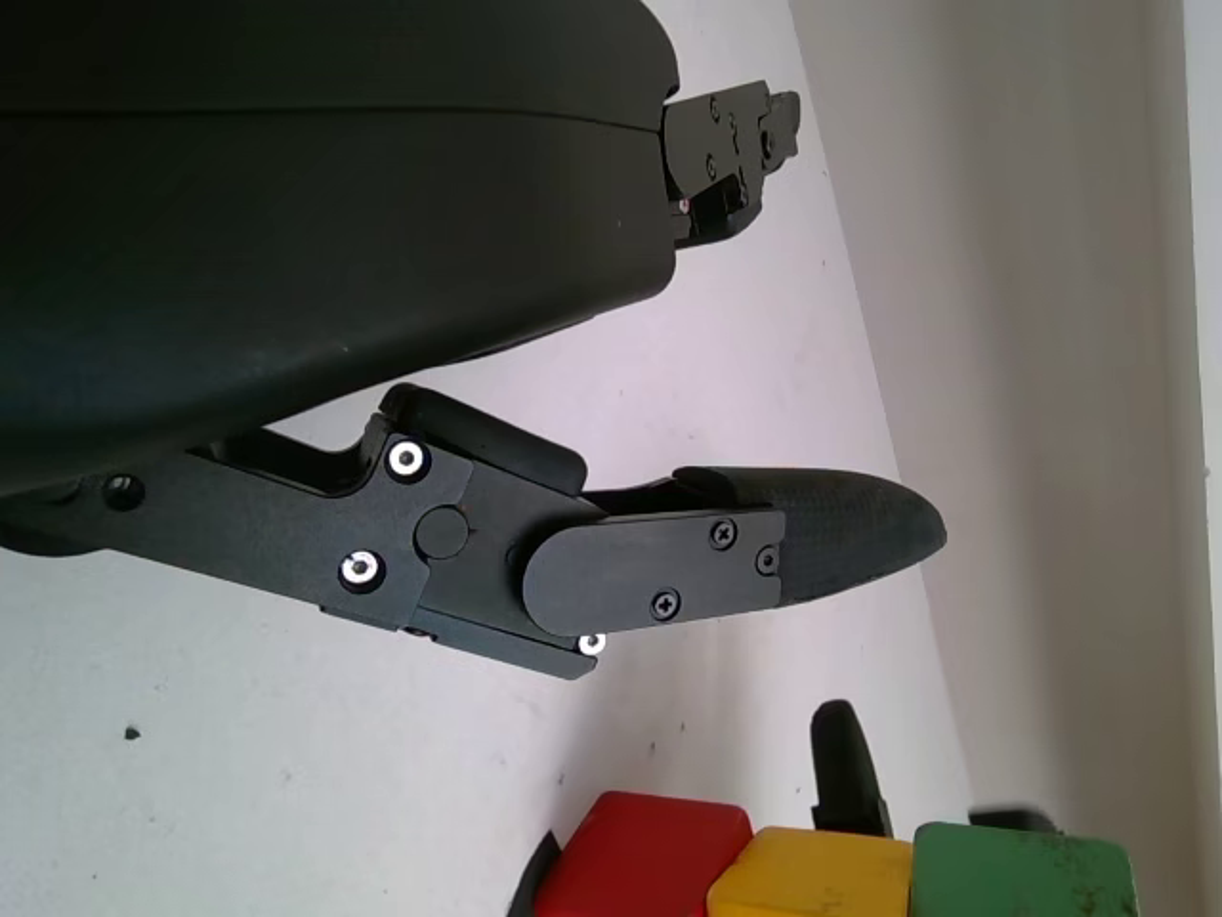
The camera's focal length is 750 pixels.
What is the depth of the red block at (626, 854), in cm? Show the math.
Physical size ~ 4.8 cm
Edges: (562, 854), (737, 854)
Apparent size = 737 - 562 = 175 px
Distance = focal length * physical size / apparent size = 750 * 4.8 / 175 = 20.6 cm
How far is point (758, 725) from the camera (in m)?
0.32
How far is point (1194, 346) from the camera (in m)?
0.42
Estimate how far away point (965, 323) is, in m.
0.48
